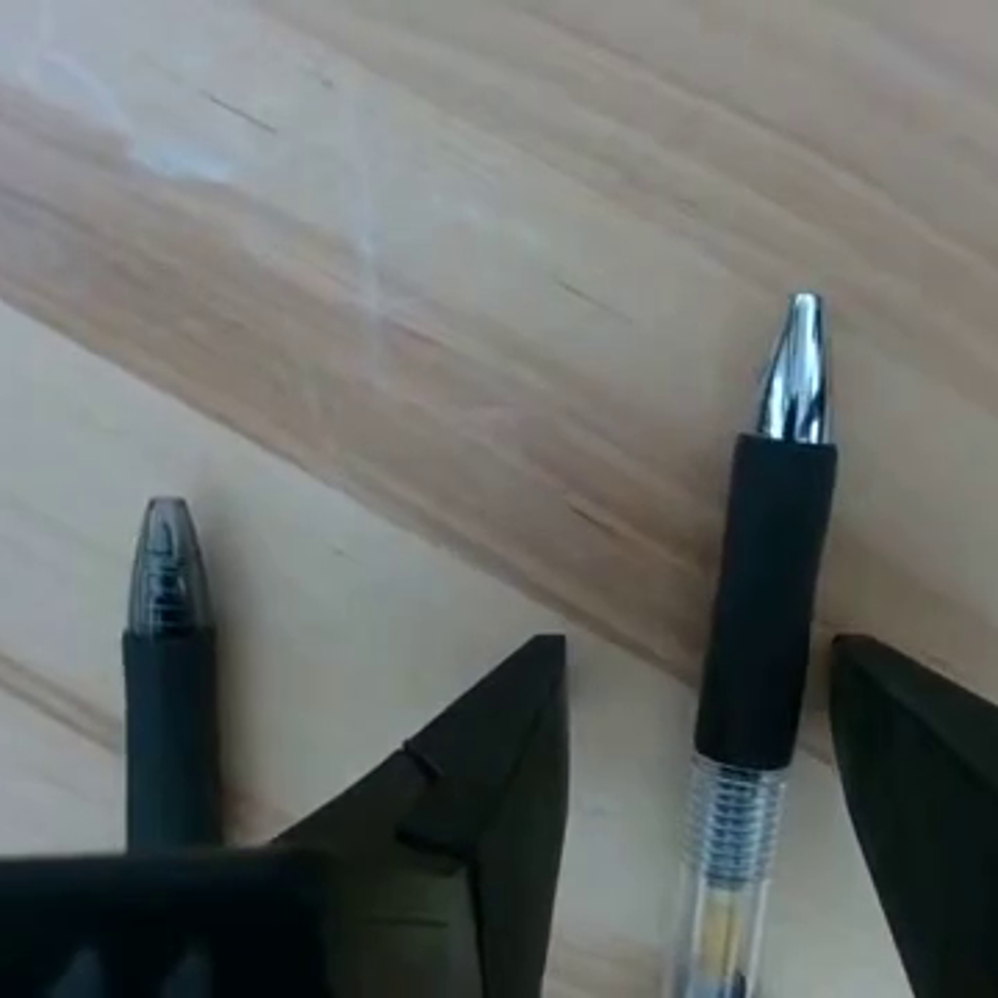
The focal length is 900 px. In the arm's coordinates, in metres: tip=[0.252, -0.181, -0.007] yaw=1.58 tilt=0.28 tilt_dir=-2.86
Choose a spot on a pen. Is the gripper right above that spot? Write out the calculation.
Pen: pixel (785, 456)
Where the gripper would land: (699, 664)
Error right in the picture ≈ 0.009 m
Error up in the picture ≈ 0.025 m
Picture right, in the arm's axes = (cos(yaw), sin(yaw)) = (cos(1.58), sin(1.58)) = (-0.009, 1.000)
Picture up, in the arm's axes = (-sin(yaw), cos(yaw)) = (-1.000, -0.009)
Move = error right × picture right + error up × picture up = 0.009 × (-0.009, 1.000) + 0.025 × (-1.000, -0.009) = (-0.025, 0.009) m
Goal = tip + move = (0.252, -0.181) + (-0.025, 0.009) = (0.227, -0.172) m
Length of the move = √((-0.025)² + 0.009²) = 0.027 m
Lined up (within 0.02 m)? 0.027 ≥ 0.02, so no
